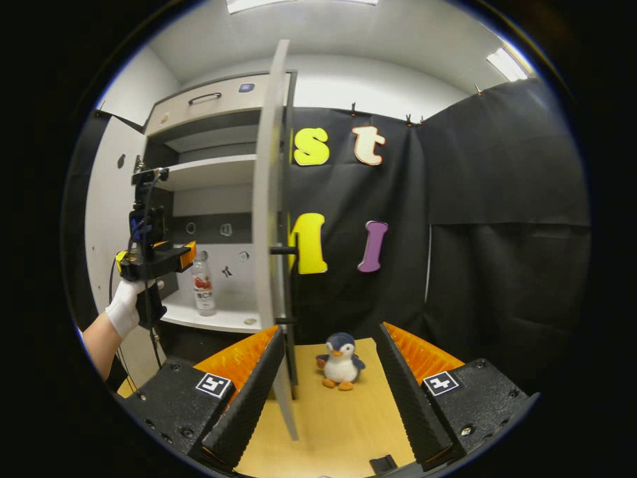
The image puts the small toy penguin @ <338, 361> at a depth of 538 millimeters.
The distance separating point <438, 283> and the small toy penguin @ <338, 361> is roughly 731 millimeters.
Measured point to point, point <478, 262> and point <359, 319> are 696 millimeters apart.
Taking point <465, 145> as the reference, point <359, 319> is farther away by 327 millimeters.
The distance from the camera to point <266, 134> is 370 millimeters.
